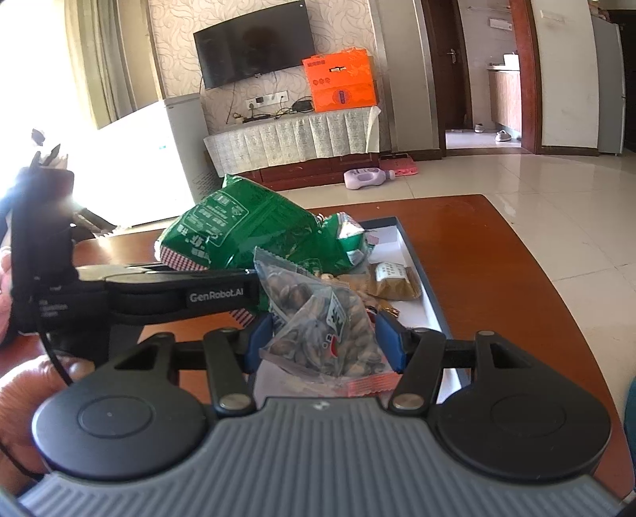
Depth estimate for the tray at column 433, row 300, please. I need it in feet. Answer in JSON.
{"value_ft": 0.9}

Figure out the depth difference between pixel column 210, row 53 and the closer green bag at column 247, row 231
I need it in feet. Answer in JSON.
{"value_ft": 5.4}

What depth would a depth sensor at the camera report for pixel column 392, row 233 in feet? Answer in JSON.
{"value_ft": 1.3}

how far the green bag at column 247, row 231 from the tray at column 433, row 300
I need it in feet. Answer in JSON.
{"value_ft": 0.6}

